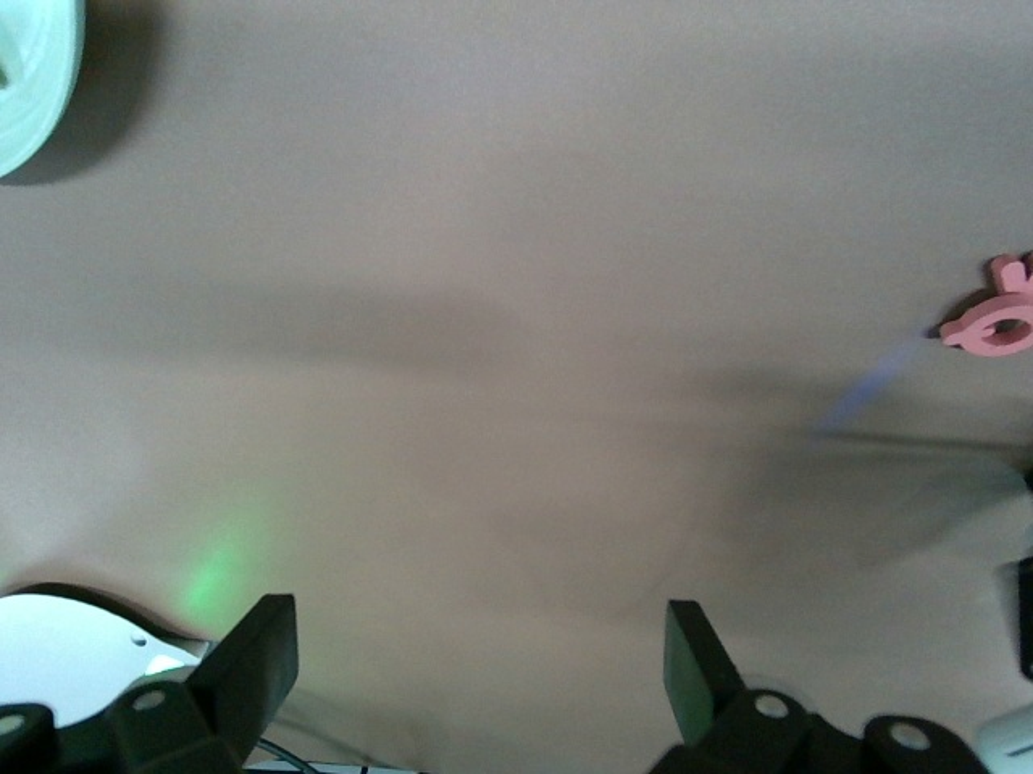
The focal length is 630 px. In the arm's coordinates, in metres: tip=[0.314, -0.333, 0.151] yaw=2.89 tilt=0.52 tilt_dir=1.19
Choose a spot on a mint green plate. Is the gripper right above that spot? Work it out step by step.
Mint green plate: at (41, 31)
Spot straight below the gripper: (521, 331)
Error right in the picture ≈ -0.170 m
Error up in the picture ≈ 0.128 m
Picture right, in the arm's axes = (cos(yaw), sin(yaw)) = (cos(2.89), sin(2.89)) = (-0.969, 0.249)
Picture up, in the arm's axes = (-sin(yaw), cos(yaw)) = (-0.249, -0.969)
Move = error right · picture right + error up · picture up = -0.170 · (-0.969, 0.249) + 0.128 · (-0.249, -0.969) = (0.133, -0.166) m
Target = tip + move = (0.314, -0.333) + (0.133, -0.166) = (0.447, -0.499) m
Length of the move = √(0.133² + (-0.166)²) = 0.213 m
Lined up (within 0.02 m)? 0.213 ≥ 0.02, so no
